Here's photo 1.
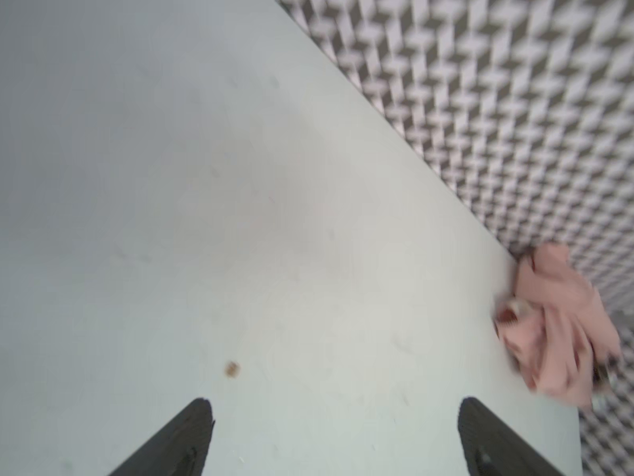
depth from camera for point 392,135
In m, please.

Somewhere near 0.48 metres.

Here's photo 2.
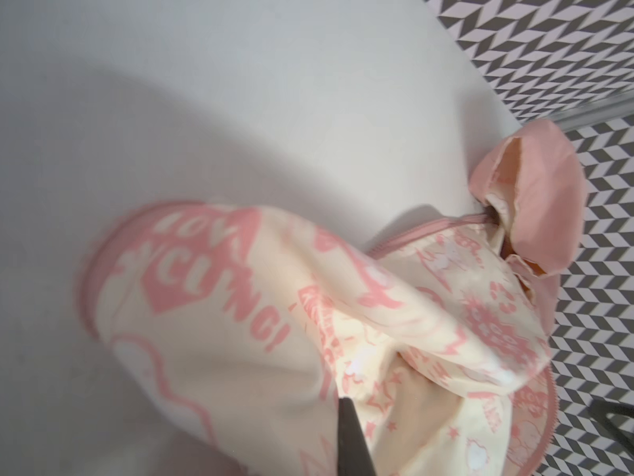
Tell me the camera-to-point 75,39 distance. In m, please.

Somewhere near 0.09 metres.

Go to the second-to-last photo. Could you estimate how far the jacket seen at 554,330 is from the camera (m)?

Maybe 0.44 metres.

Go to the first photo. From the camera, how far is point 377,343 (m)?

Close to 0.33 metres.

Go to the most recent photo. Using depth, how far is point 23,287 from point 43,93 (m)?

approx 0.05 metres

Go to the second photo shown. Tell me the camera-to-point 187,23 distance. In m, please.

It's roughly 0.11 metres from the lens.

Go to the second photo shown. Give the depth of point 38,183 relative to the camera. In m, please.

Close to 0.08 metres.

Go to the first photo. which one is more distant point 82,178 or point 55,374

My answer is point 82,178.

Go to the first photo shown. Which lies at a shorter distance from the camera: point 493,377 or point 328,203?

Closer: point 328,203

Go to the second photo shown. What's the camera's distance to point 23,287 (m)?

0.07 metres from the camera.

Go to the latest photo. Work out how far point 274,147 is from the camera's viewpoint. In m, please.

I'd estimate 0.14 metres.

